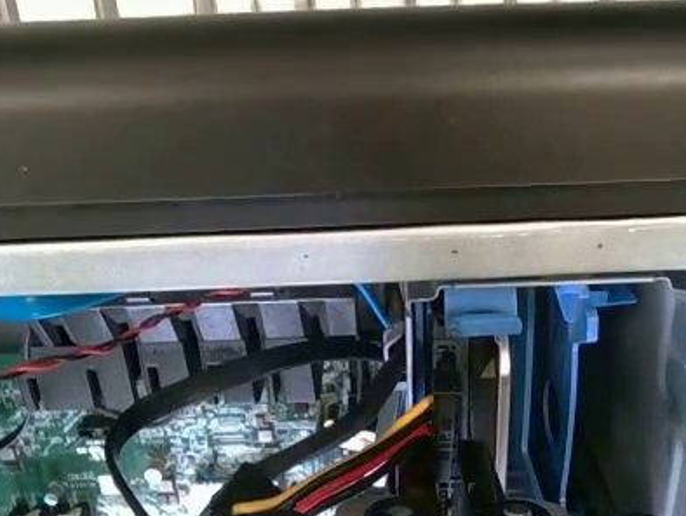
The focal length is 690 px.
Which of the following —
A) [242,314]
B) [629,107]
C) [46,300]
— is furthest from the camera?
[242,314]

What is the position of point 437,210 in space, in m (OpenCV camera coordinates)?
(0.018, -0.009, 0.128)

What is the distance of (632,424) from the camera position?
0.20m

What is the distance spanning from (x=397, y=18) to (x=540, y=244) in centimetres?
5.0

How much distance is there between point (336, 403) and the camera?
32.4cm

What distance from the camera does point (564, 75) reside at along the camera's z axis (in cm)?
11.9

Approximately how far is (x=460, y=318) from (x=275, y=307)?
3.25 inches

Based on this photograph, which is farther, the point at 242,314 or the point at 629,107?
the point at 242,314

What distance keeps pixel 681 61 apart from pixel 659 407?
0.355 feet

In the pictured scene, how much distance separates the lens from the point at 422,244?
0.13 m

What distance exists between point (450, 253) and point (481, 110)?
28mm

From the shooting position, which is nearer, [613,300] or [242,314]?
[613,300]

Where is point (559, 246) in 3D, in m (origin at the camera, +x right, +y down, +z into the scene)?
(0.042, -0.002, 0.130)

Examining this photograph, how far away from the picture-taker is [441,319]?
15.8 centimetres

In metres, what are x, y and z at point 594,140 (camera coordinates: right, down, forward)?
(0.045, -0.021, 0.121)

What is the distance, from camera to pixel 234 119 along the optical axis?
0.405 feet

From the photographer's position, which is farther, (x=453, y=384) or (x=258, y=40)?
(x=453, y=384)

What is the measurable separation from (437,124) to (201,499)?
0.28 m

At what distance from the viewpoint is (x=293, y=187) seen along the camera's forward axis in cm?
12.7

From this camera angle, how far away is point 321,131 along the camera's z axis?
0.405ft

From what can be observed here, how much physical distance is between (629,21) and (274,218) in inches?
2.91

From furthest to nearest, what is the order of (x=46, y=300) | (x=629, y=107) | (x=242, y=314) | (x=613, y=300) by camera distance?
(x=242, y=314) → (x=613, y=300) → (x=46, y=300) → (x=629, y=107)

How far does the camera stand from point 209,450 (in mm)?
339
